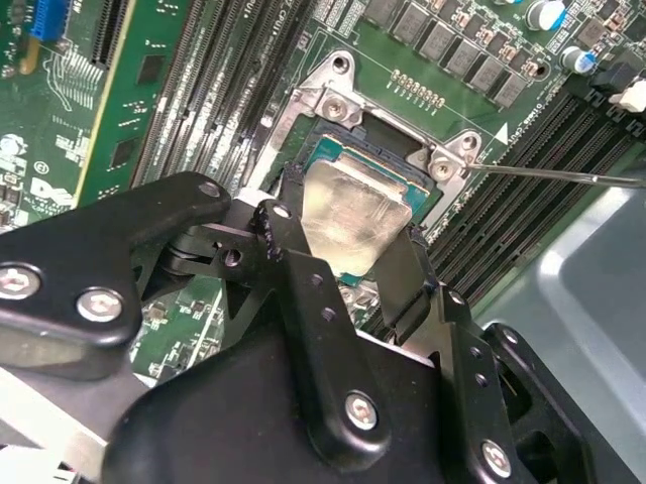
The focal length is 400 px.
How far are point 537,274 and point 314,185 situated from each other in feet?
0.365

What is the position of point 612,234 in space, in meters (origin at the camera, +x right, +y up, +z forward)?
(0.116, 0.002, 0.157)

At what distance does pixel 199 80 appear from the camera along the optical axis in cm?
13.4

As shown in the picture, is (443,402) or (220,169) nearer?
(443,402)

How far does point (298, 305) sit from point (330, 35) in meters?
0.095

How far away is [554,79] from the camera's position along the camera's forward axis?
138 mm

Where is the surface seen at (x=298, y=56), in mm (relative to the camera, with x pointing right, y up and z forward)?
(-8, 61, 132)

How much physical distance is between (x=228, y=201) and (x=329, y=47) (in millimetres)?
65

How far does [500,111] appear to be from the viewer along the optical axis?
0.470 ft

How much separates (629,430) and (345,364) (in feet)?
0.369

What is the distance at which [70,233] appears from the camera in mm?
69

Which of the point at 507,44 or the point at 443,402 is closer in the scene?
the point at 443,402

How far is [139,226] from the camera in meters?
0.080

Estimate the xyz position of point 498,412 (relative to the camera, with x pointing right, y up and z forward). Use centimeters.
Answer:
(3.5, -3.4, 7.8)

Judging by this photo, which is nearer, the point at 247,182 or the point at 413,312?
the point at 413,312

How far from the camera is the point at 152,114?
136 millimetres

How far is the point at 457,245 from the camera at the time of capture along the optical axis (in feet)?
0.566

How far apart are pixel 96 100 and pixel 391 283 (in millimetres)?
123

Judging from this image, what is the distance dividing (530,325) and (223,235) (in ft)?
0.457

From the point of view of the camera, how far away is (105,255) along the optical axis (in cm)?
6.9

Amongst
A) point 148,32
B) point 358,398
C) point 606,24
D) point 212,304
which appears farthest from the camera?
point 212,304

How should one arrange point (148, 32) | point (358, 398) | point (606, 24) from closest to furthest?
1. point (358, 398)
2. point (148, 32)
3. point (606, 24)

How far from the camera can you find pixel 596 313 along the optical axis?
149 millimetres
